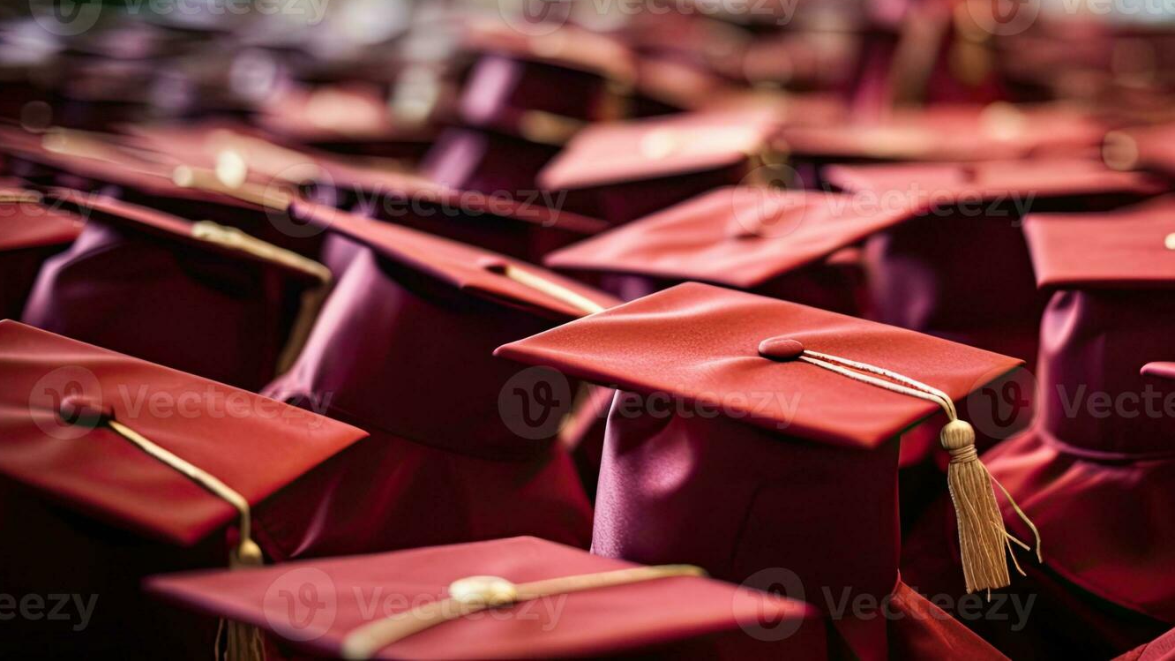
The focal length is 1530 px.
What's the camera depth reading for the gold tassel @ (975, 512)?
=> Around 87.0cm.
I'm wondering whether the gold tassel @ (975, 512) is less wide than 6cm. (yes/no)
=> Yes.
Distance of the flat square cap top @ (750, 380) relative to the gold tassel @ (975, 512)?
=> Around 15.0cm.
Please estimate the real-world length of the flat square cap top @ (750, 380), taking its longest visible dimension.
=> Around 30.0cm.
